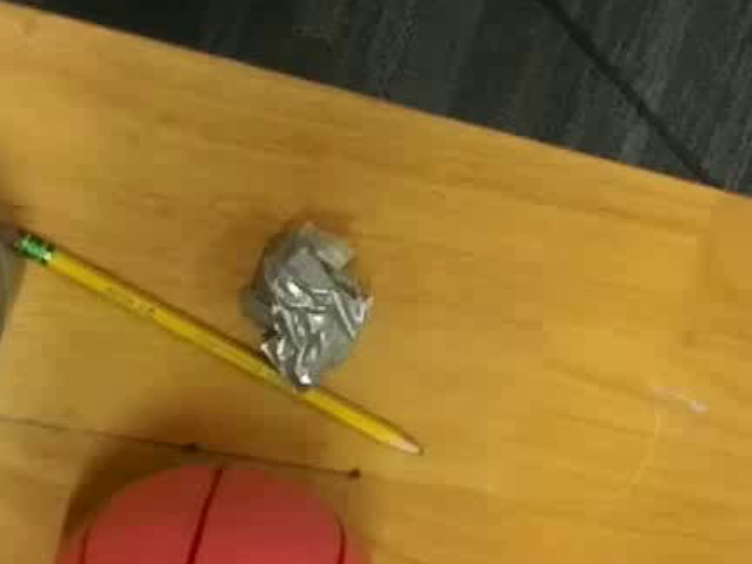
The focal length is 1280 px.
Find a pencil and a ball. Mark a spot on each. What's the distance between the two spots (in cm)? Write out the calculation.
Pencil: pixel (42, 253), depth ≈ 45.0 cm
Ball: pixel (213, 528), depth ≈ 41.4 cm
Offset in the image plane ≈ 11.5 cm
Depth offset = 45.0 - 41.4 = 3.6 cm
Distance = √(offset in the image plane² + depth offset²) = √(11.5² + 3.6²) = 12.1 cm
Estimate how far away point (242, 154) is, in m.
0.465
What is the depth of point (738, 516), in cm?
57.5
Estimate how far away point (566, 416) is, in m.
0.536
